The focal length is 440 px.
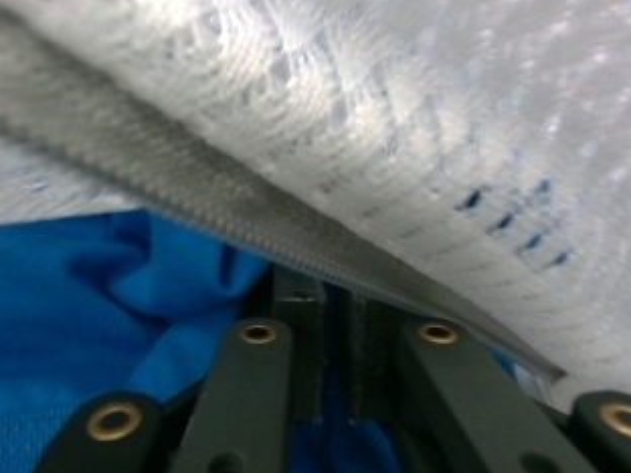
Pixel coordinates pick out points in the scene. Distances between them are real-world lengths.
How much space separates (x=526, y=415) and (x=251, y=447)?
0.112 ft

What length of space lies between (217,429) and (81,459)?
0.016 meters

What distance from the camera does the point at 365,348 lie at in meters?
0.080

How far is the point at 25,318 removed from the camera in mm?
94

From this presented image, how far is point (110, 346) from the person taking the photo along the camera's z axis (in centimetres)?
9.4

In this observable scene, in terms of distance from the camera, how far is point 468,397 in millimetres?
59

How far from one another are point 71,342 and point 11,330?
0.014 m

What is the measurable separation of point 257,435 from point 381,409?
0.036 metres

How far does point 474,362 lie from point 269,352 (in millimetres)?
31

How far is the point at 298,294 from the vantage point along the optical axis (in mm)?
82

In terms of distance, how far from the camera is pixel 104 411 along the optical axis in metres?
0.058

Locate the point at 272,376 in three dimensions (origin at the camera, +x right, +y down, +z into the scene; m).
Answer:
(-0.006, 0.020, 0.063)

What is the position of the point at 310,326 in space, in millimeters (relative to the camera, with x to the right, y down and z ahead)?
(-1, 17, 81)

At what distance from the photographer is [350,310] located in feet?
0.279

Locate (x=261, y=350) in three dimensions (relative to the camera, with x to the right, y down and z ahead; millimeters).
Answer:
(-8, 18, 68)

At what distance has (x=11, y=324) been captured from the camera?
0.303 ft

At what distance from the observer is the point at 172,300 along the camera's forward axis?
94mm

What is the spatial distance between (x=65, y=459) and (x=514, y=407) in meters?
0.056
